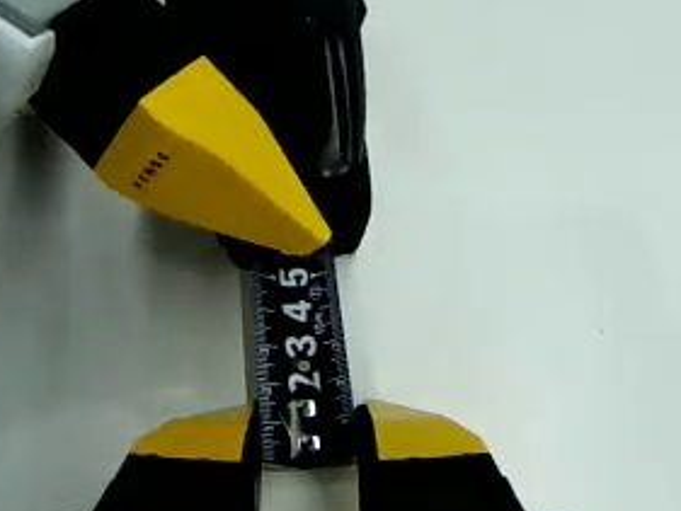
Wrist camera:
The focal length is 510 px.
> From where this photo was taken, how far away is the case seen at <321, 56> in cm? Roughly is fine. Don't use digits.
ten centimetres
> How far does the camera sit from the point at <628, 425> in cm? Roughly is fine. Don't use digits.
thirteen centimetres
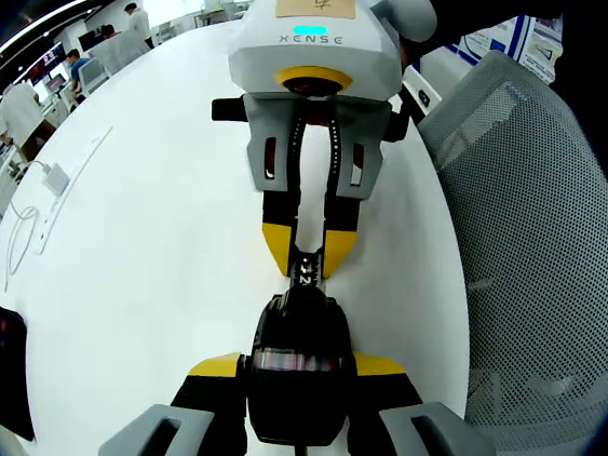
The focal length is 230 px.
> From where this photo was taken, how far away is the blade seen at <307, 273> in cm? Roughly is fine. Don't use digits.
seventeen centimetres
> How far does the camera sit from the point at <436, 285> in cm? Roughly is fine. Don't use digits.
eighteen centimetres
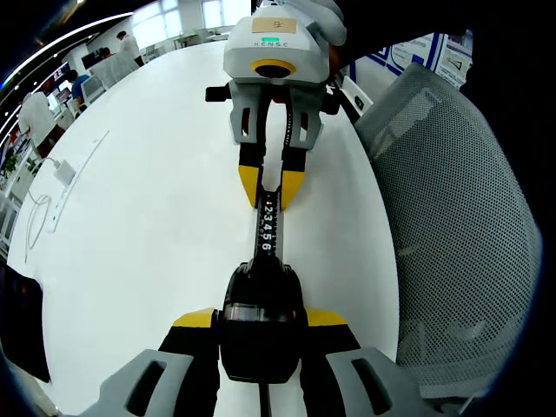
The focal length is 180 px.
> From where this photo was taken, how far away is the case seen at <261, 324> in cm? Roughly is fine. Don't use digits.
eight centimetres
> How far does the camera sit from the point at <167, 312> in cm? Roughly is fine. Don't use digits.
fifteen centimetres
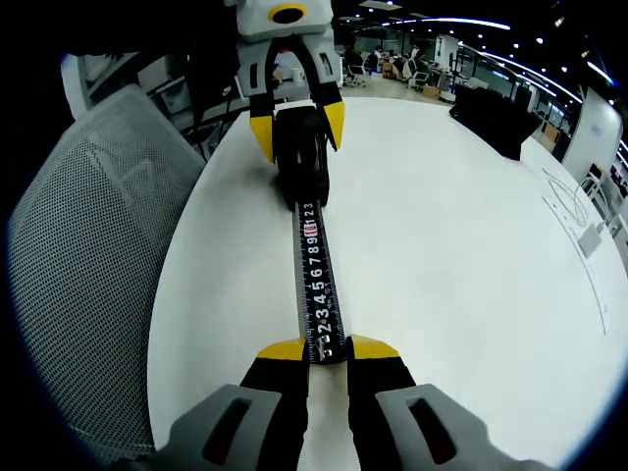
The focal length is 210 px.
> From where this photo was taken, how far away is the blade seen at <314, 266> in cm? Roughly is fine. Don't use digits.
fifteen centimetres
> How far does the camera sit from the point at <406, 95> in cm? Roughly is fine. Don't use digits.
two hundred ninety-three centimetres
